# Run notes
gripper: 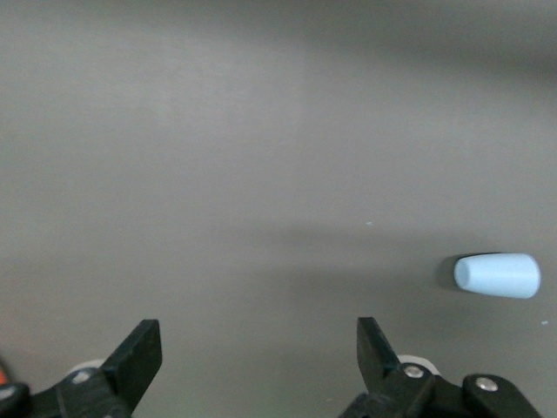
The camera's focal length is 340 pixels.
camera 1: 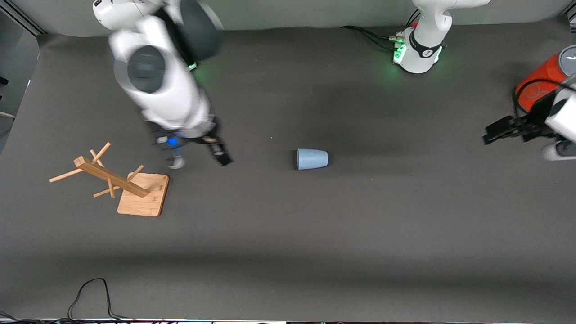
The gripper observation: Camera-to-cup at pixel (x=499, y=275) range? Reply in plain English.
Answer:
As far as I can tell, the cup at pixel (x=499, y=275) is 55.0 cm from the camera.
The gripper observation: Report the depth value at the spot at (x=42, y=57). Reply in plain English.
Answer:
The spot at (x=42, y=57) lies at roughly 48.7 cm from the camera.
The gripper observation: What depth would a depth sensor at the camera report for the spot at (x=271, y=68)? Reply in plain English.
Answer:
Seen from the camera, the spot at (x=271, y=68) lies at a depth of 51.3 cm.
